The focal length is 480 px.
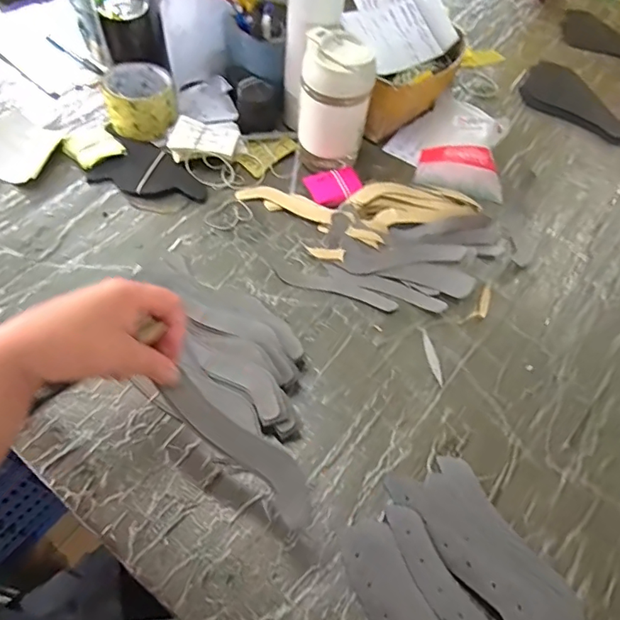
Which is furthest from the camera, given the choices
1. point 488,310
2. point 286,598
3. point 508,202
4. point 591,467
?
point 508,202

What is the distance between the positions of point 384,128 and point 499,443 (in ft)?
1.449

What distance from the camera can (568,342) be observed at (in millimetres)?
529

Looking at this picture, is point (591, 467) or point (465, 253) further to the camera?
point (465, 253)

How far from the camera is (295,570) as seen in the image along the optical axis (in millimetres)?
390

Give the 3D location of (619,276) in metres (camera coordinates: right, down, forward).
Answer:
(0.374, -0.041, 0.581)

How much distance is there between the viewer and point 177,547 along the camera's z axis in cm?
39.2

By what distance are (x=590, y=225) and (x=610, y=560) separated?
405 mm

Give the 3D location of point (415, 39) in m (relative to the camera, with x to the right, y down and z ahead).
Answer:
(0.152, -0.389, 0.692)

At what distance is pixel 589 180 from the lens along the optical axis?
0.677 metres

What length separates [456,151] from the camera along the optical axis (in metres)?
0.638

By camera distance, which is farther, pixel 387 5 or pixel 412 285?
pixel 387 5

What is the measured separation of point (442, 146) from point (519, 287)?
220 mm

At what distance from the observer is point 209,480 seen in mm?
423

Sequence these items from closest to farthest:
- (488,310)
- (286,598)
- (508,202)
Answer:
(286,598)
(488,310)
(508,202)

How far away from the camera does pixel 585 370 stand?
512mm

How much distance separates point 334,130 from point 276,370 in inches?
12.25

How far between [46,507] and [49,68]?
2.705 ft

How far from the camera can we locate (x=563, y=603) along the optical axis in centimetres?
38.2

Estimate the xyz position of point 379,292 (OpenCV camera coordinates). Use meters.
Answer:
(0.078, -0.019, 0.539)

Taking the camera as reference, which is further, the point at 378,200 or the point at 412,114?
the point at 412,114

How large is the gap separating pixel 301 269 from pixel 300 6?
0.965 feet

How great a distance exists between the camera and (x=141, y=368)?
353 mm
